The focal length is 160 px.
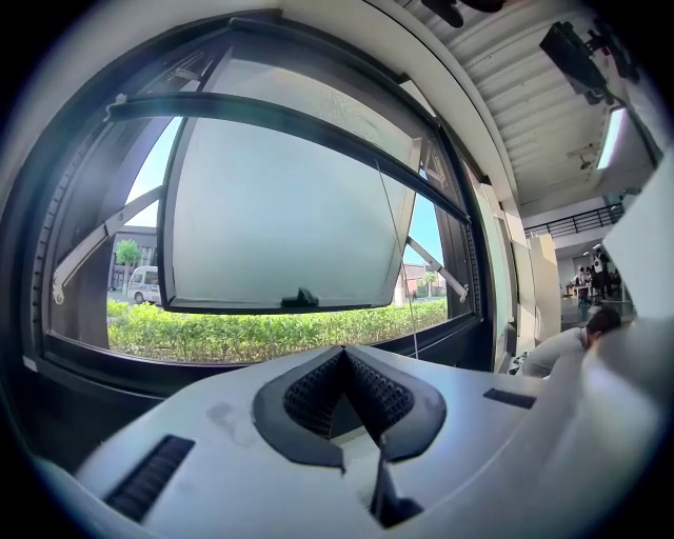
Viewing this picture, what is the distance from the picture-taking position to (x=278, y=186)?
1.302ft

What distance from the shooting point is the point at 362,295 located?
2.043 feet

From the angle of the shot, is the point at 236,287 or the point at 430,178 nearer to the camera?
the point at 236,287

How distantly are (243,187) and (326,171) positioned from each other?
0.25 m

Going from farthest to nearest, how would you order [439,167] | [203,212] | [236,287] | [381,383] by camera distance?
[439,167] → [236,287] → [203,212] → [381,383]

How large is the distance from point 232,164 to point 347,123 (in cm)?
39.1

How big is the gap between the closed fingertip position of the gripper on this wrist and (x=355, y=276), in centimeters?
48.0

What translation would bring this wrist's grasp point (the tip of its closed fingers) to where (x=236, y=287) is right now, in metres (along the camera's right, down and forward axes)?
(-0.299, 0.002, 0.289)

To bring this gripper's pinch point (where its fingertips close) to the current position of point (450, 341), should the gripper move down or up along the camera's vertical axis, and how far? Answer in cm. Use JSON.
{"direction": "down", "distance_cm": 9.8}

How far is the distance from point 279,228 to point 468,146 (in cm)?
203.4

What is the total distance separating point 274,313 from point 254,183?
1.222 feet

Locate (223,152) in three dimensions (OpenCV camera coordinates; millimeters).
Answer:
(-301, -301, 301)

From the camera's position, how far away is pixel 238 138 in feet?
1.01

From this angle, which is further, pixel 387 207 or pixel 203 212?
pixel 387 207

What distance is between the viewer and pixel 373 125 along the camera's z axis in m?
0.47

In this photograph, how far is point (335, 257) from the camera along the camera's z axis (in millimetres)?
532

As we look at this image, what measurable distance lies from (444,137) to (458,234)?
426 mm

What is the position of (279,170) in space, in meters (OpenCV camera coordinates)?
(-0.168, -0.274, 0.385)

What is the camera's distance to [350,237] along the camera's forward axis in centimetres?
54.2

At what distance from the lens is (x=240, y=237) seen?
0.38m

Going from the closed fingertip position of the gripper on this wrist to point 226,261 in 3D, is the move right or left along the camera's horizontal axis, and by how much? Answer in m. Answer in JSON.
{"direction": "left", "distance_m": 0.312}

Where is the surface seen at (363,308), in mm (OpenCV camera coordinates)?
(94, 162, 618)

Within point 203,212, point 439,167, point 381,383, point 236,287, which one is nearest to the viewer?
point 381,383

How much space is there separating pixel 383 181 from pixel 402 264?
1.120 ft

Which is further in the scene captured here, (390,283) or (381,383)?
(390,283)

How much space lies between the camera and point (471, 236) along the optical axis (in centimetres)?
40.6

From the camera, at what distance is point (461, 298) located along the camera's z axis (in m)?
0.42
